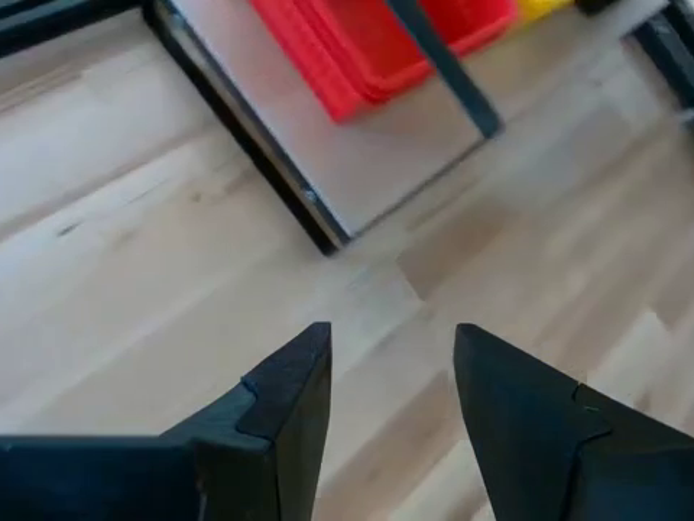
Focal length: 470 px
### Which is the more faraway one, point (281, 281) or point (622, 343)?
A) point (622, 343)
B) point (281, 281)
A) point (622, 343)

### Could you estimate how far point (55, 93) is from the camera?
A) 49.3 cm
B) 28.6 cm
B) 28.6 cm

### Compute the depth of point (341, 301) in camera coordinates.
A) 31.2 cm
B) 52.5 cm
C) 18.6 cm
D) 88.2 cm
A) 31.2 cm

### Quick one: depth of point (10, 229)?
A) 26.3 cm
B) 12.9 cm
A) 26.3 cm

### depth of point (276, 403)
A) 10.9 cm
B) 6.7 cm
B) 6.7 cm

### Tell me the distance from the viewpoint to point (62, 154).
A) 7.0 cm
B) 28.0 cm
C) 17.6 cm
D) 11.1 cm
B) 28.0 cm

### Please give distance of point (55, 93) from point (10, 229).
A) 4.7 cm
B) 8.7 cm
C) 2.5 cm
B) 8.7 cm

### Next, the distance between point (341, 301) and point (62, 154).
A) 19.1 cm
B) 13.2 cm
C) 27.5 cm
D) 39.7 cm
A) 19.1 cm

